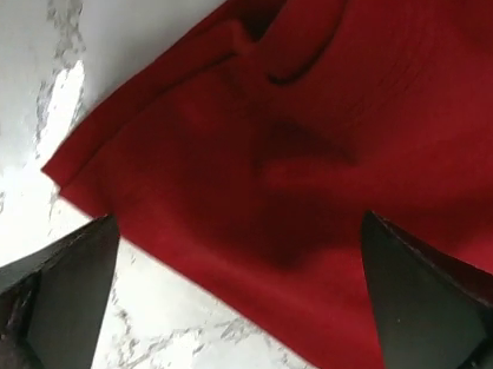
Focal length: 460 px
Report the depth value at the dark red t-shirt at (442, 89). Round it.
Roughly 15 centimetres from the viewpoint.
Find the distance between the surface at (459, 19) and the camera. Round it.
14 centimetres.
Which of the surface at (371, 261) or the surface at (141, 244) is the shorter distance from the camera?
The surface at (371, 261), by the look of it.
